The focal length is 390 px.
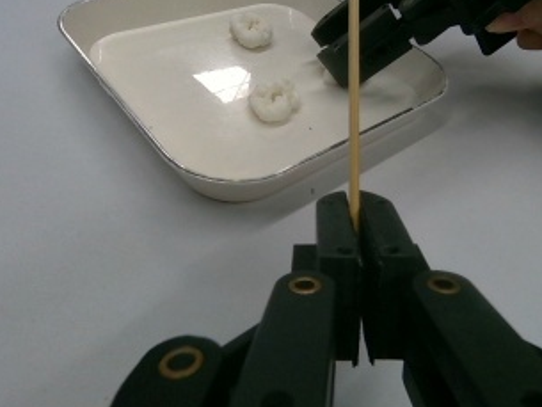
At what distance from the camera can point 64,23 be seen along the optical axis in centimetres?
18.6

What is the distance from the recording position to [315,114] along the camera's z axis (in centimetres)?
18.4

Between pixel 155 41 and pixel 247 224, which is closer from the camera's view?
pixel 247 224

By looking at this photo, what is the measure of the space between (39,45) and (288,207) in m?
0.158

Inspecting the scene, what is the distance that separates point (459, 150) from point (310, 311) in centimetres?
15.4

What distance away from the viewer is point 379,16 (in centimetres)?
16.8

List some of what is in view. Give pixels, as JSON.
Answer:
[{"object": "wooden skewer", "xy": [354, 96]}]

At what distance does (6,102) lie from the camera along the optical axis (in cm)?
17.6

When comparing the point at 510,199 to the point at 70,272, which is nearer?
the point at 70,272

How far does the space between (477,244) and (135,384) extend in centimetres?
13.5

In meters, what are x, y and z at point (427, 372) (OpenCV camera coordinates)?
(0.026, 0.028, 0.061)

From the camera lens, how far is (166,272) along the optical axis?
12.9 cm

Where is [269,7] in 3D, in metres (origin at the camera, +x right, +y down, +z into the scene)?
(-0.001, -0.127, 0.252)

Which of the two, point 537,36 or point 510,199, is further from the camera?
point 537,36

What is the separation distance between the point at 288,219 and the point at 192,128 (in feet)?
0.201

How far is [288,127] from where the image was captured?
0.579ft

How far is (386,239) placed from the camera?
2.96 inches

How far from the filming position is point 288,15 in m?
0.249
